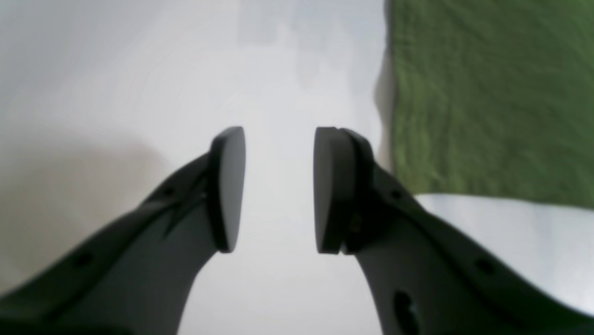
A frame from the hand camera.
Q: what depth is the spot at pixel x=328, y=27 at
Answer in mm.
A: 241 millimeters
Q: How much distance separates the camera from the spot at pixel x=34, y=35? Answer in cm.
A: 25 centimeters
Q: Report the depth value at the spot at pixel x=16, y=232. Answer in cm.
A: 20 centimeters
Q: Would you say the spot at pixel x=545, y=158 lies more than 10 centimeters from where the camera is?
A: Yes
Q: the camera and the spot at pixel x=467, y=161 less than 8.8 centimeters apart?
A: No
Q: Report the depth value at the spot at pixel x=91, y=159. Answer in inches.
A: 8 inches
